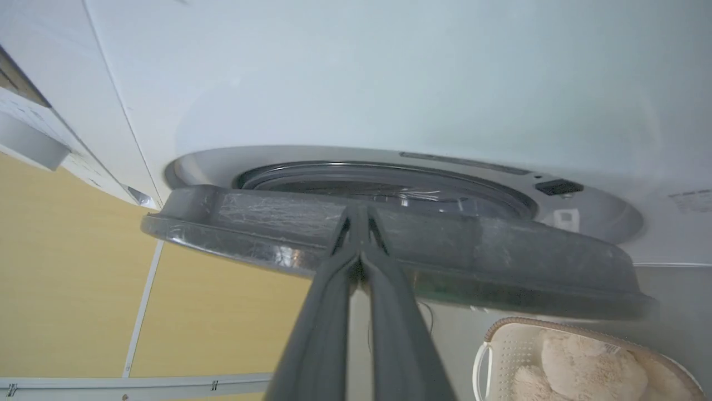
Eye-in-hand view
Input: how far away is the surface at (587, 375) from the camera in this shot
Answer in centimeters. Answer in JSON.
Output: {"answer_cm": 39.9}
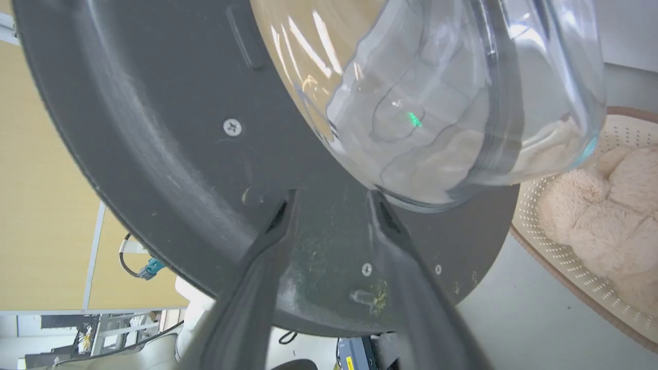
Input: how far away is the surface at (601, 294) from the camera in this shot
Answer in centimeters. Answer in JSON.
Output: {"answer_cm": 32.2}
